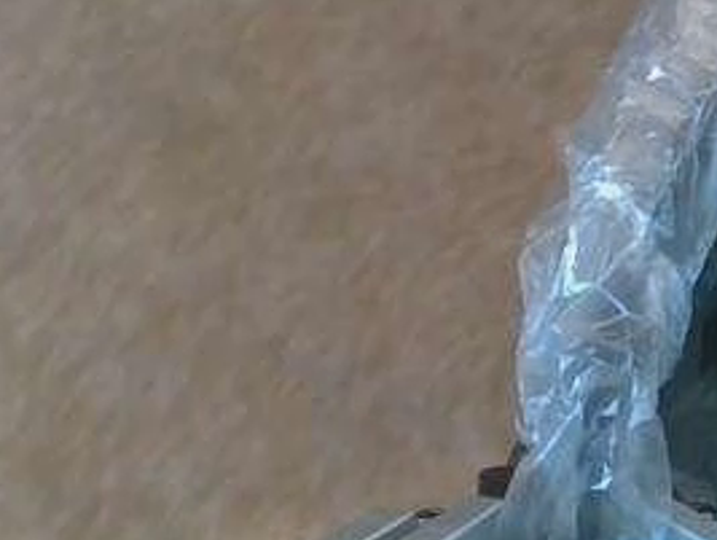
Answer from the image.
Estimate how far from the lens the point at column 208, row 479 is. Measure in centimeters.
49.3 cm.

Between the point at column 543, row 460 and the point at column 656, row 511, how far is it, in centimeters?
Somewhere around 1.7 cm.

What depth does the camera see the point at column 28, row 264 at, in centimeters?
The camera is 53.4 cm from the point at column 28, row 264.

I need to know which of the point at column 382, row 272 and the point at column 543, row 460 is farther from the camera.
The point at column 382, row 272, it's more distant.

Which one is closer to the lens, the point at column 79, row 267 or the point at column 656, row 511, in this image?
The point at column 656, row 511 is closer.

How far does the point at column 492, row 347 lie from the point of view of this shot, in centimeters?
That's 52.0 cm.

